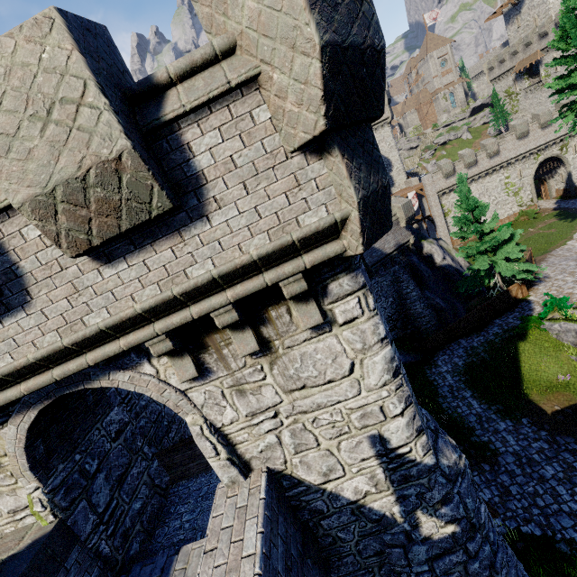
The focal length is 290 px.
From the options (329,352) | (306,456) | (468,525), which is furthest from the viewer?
(468,525)

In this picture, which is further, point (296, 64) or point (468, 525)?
point (468, 525)

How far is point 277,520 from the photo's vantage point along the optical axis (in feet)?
14.5

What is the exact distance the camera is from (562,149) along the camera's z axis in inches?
1510

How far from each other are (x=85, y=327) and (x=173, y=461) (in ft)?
22.0

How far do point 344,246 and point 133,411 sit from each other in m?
9.58

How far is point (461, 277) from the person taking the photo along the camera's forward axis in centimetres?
2581

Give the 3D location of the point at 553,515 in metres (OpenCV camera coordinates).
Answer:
(10.23, 8.76, 11.15)

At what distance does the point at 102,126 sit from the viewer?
8.64 feet

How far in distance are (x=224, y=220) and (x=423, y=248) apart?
87.1ft

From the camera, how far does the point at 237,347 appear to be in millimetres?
4164

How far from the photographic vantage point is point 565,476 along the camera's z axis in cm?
1199

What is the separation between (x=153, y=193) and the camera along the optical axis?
9.72 ft

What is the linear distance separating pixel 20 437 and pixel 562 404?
21.2 meters

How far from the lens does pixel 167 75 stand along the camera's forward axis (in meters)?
2.98

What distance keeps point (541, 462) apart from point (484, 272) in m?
13.6

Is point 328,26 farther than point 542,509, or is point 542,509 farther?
point 542,509

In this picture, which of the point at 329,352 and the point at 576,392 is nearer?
the point at 329,352

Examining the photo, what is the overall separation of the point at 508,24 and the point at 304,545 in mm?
88728

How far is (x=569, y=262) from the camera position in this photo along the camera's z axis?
931 inches

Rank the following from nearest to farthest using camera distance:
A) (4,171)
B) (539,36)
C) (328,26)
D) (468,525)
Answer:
(328,26) → (4,171) → (468,525) → (539,36)

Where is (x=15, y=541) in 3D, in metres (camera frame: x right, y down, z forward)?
(-4.63, 4.29, 4.90)

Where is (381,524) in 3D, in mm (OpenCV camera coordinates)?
(1731, 4373, 5352)
